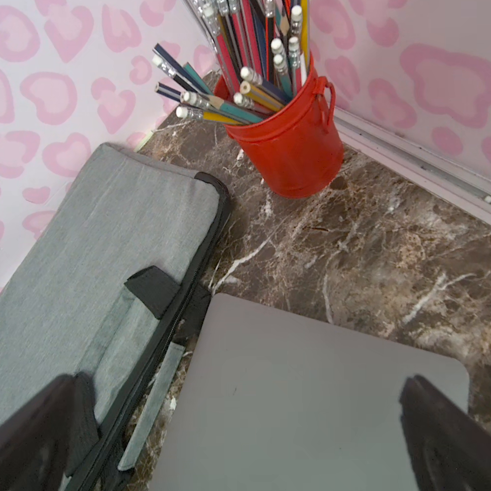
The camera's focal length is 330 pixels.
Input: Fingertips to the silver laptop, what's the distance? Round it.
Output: 8 inches from the fingertips.
